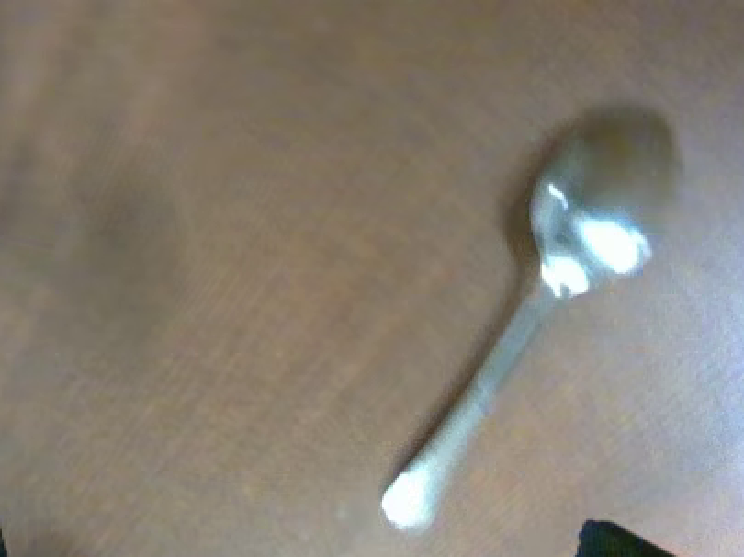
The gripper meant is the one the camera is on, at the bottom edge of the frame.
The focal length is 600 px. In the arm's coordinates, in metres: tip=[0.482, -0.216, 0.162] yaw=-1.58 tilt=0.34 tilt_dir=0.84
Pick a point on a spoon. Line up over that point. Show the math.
Spoon: pixel (603, 192)
Going straight down, the gripper lands at: (387, 333)
Error right in the picture ≈ 0.077 m
Error up in the picture ≈ 0.058 m
Picture right, in the arm's axes = (cos(yaw), sin(yaw)) = (cos(-1.58), sin(-1.58)) = (-0.009, -1.000)
Picture up, in the arm's axes = (-sin(yaw), cos(yaw)) = (1.000, -0.009)
Move = error right × picture right + error up × picture up = 0.077 × (-0.009, -1.000) + 0.058 × (1.000, -0.009) = (0.057, -0.078) m
Goal = tip + move = (0.482, -0.216) + (0.057, -0.078) = (0.539, -0.294) m
Length of the move = √(0.057² + (-0.078)²) = 0.097 m
Lined up before moving (within 0.02 m)? 0.097 ≥ 0.02, so no
